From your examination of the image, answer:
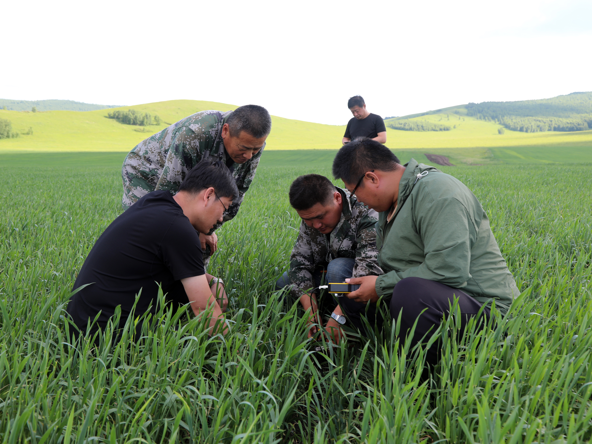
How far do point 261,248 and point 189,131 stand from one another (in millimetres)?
1309

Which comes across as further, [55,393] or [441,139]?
[441,139]

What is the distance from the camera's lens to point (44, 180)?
45.5ft

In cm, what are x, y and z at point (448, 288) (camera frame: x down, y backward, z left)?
(36, -203, -83)

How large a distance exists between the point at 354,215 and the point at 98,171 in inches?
817

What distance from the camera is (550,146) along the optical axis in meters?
47.8

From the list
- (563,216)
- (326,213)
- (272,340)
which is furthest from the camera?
(563,216)

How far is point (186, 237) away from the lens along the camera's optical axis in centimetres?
210

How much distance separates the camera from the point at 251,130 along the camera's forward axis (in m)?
2.89

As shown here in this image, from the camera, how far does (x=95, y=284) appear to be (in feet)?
6.99

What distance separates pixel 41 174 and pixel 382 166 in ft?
64.1

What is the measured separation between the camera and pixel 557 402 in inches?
63.2

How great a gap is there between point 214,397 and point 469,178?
12198 millimetres

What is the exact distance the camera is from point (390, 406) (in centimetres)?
139

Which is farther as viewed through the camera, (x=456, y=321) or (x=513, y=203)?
(x=513, y=203)

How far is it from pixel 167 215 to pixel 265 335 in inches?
35.3

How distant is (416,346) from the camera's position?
176 centimetres

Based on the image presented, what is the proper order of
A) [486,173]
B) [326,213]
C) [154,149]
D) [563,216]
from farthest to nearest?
[486,173] → [563,216] → [154,149] → [326,213]

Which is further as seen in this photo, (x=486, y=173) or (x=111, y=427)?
(x=486, y=173)

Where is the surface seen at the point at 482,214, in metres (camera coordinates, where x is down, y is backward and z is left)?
(-0.05, -2.21, -1.11)

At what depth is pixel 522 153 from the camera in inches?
1425

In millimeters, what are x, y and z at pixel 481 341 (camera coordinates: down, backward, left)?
(606, -1883, -938)

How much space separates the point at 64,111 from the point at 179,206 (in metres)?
92.0
